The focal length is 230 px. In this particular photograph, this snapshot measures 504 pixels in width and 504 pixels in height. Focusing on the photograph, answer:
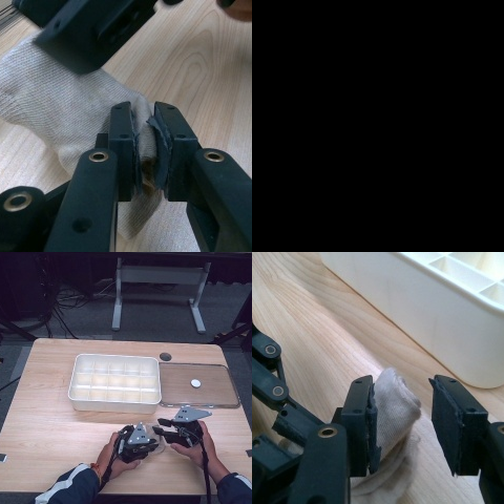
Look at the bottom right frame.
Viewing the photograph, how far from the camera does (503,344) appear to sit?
12.9 cm

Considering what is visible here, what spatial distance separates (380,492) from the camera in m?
0.115

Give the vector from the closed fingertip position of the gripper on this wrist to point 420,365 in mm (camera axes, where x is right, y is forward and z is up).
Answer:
(24, 80, 17)

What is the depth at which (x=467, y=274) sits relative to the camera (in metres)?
0.190

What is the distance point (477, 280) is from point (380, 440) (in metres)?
0.158

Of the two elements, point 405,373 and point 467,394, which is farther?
point 405,373

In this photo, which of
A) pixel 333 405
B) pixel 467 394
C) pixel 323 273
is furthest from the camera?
pixel 323 273

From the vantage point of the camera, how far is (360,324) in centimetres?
22.9

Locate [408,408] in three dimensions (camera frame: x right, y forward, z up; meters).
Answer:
(0.014, 0.102, -0.014)

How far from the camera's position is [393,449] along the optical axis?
12.4cm

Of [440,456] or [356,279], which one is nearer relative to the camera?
[440,456]

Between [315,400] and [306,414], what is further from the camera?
[315,400]

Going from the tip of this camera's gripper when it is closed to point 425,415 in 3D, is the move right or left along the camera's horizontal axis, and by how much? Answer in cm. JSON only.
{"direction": "right", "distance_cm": 2.3}

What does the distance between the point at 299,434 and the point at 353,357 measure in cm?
10.4

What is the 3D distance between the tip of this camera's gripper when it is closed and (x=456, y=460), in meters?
0.044

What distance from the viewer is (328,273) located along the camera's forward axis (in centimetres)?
29.4

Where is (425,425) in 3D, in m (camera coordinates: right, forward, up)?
(0.034, 0.160, -0.034)

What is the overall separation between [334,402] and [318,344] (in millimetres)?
67

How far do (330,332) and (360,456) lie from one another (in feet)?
0.564

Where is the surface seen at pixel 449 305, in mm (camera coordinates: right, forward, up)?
(45, 140, 45)

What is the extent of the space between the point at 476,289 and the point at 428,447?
5.39 inches

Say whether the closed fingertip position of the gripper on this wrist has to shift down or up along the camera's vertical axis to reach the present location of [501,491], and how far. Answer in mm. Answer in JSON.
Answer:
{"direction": "down", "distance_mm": 25}

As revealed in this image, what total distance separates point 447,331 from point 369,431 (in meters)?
0.107

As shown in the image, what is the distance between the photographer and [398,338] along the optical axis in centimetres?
21.4

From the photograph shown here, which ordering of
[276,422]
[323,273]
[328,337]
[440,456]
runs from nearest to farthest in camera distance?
1. [276,422]
2. [440,456]
3. [328,337]
4. [323,273]

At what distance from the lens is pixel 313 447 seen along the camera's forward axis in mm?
61

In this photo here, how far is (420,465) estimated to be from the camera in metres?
0.144
